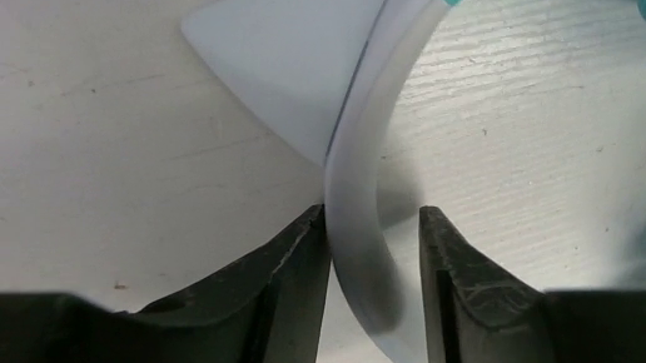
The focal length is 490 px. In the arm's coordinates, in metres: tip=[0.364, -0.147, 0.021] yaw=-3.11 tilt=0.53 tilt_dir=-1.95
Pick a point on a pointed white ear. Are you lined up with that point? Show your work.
Pointed white ear: pixel (284, 44)
Where the gripper would land: (373, 216)
Gap right in the image ≈ -0.021 m
Gap up in the image ≈ 0.052 m
Image right, in the arm's axes = (cos(yaw), sin(yaw)) = (cos(-3.11), sin(-3.11)) = (-1.000, -0.032)
Image up, in the arm's axes = (-sin(yaw), cos(yaw)) = (0.032, -1.000)
Move = gap right × image right + gap up × image up = -0.021 × (-1.000, -0.032) + 0.052 × (0.032, -1.000) = (0.023, -0.051) m
Target = tip + move = (0.364, -0.147) + (0.023, -0.051) = (0.387, -0.198) m
Length of the move = √(0.023² + (-0.051)²) = 0.056 m
Lined up (within 0.02 m)? 0.056 ≥ 0.02, so no
